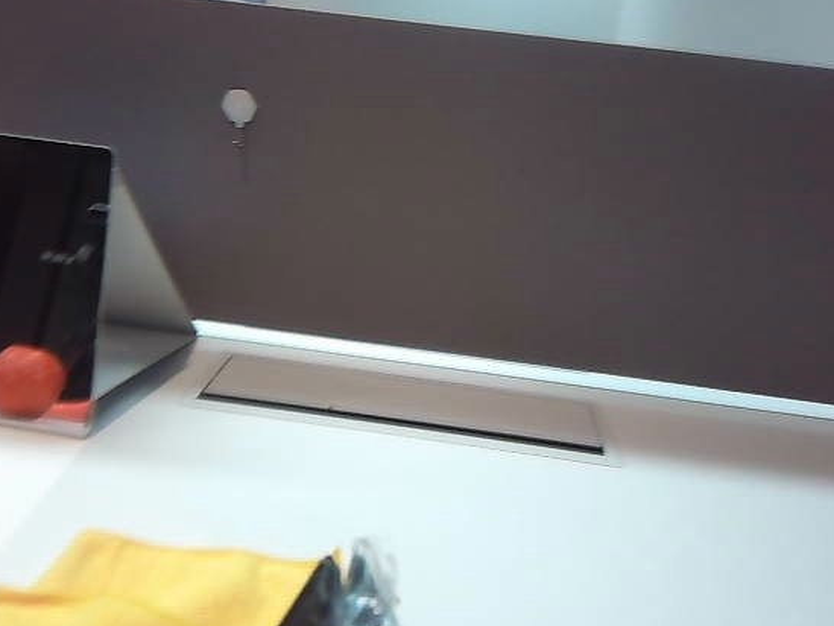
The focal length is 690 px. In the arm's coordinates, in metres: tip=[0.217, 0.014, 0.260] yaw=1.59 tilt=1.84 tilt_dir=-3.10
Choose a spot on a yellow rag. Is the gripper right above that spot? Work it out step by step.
Yellow rag: pixel (123, 602)
Where the gripper would land: below the image
Offset right in the image ~ -0.129 m
Offset up in the image ~ 0.220 m
Image right, in the arm's axes = (cos(yaw), sin(yaw)) = (cos(1.59), sin(1.59)) = (-0.019, 1.000)
Image up, in the arm's axes = (-sin(yaw), cos(yaw)) = (-1.000, -0.019)
Move = offset right * image right + offset up * image up = -0.129 * (-0.019, 1.000) + 0.220 * (-1.000, -0.019) = (-0.218, -0.133) m
Target = tip + move = (0.217, 0.014) + (-0.218, -0.133) = (-0.001, -0.119) m
Length of the move = sqrt((-0.218)**2 + (-0.133)**2) = 0.255 m
Lined up (within 0.02 m)? 0.255 >= 0.02, so no
